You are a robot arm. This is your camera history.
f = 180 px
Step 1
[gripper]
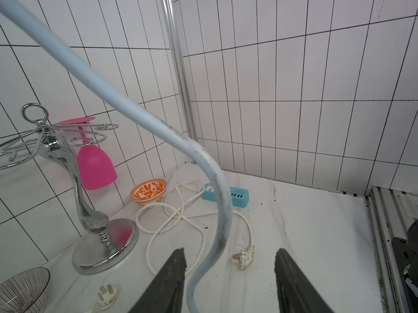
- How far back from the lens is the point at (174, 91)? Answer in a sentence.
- The point at (174, 91) sits about 722 mm away.
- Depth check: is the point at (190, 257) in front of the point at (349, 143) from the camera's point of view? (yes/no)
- yes
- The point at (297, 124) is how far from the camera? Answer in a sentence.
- I'd say 551 mm.
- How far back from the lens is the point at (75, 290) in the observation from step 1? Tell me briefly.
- About 392 mm.
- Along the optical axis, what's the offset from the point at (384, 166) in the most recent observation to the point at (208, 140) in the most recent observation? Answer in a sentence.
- The point at (208, 140) in the most recent observation is farther by 334 mm.
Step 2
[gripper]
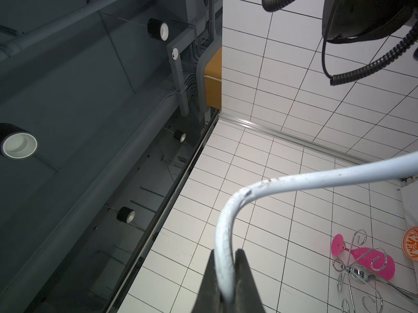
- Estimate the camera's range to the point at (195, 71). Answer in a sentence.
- I'd say 2300 mm.
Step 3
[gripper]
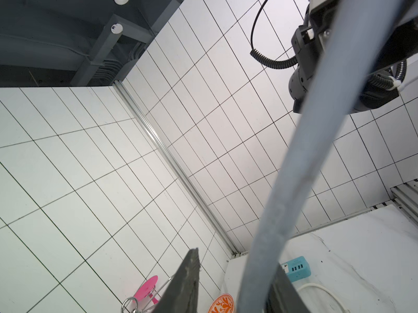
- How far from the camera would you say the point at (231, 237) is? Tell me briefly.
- 859 mm, roughly.
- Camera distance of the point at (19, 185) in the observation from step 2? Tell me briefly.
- 1647 mm.
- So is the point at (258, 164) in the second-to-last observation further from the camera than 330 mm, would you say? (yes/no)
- yes
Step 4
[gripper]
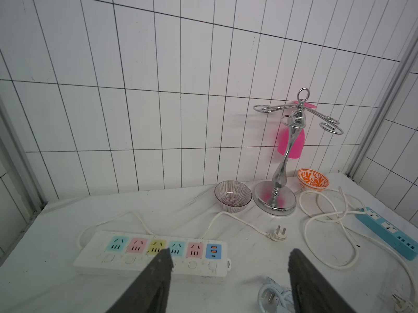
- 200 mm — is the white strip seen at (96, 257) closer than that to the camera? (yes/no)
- no
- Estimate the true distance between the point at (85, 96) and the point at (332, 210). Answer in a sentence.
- It's about 778 mm.
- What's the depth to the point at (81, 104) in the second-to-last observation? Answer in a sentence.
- The point at (81, 104) in the second-to-last observation sits about 633 mm away.
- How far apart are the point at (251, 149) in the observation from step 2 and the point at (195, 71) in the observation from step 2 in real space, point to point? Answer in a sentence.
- The distance is about 1829 mm.
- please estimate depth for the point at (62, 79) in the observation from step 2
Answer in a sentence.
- The depth is 1582 mm.
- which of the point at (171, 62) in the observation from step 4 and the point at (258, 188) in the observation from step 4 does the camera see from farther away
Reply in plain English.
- The point at (258, 188) in the observation from step 4, I'd say.
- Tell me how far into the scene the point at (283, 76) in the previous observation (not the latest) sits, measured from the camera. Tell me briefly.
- About 564 mm.
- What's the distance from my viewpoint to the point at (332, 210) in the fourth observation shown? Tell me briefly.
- Depth: 559 mm.
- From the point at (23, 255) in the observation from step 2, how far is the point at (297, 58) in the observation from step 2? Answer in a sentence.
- I'd say 2312 mm.
